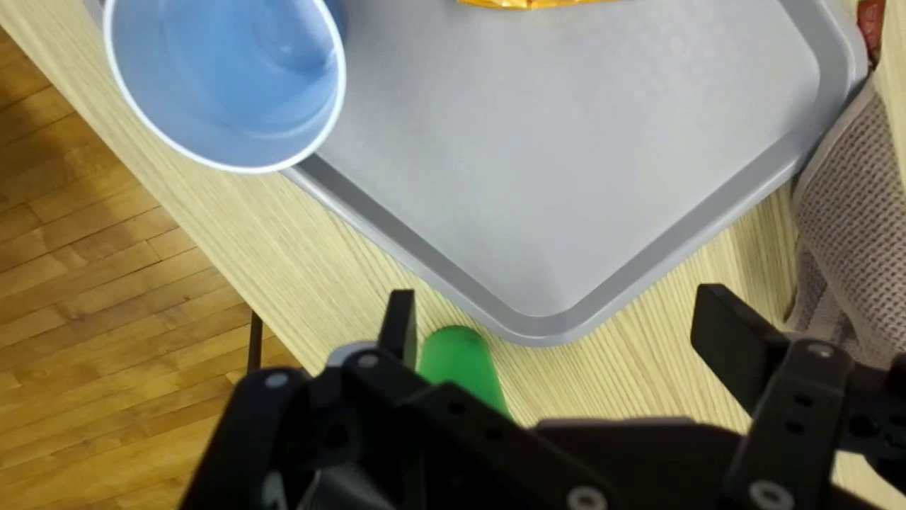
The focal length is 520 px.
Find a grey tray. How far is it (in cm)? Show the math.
Position in the image: (567, 163)
Opposite edges: (282, 173), (797, 173)
Apparent span = 797 − 282 = 515 px
Real span ≈ 34.5 cm
Distance = focal length × real span / apparent span = 520 × 34.5 / 515 = 34.8 cm
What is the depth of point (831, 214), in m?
0.329
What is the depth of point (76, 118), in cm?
105.3
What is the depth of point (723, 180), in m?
0.367
